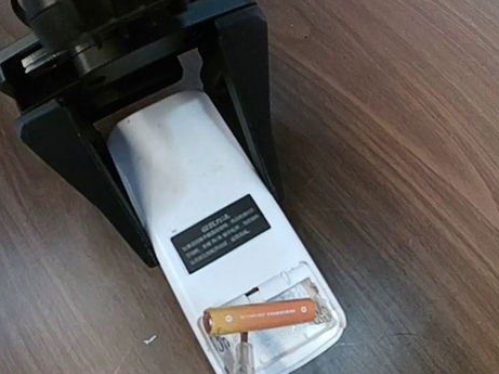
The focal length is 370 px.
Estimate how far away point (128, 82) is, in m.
0.15
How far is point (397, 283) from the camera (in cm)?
16.4
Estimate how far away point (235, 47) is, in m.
0.12
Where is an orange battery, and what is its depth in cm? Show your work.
Location: (250, 318)
Edge pixels: (203, 323), (315, 310)
Apparent size = sqrt((315 - 203)^2 + (323 - 310)^2) = 113 px
Real size ≈ 4.0 cm
Distance from the camera = focal length * real size / apparent size = 370 * 4.0 / 113 = 13.1 cm
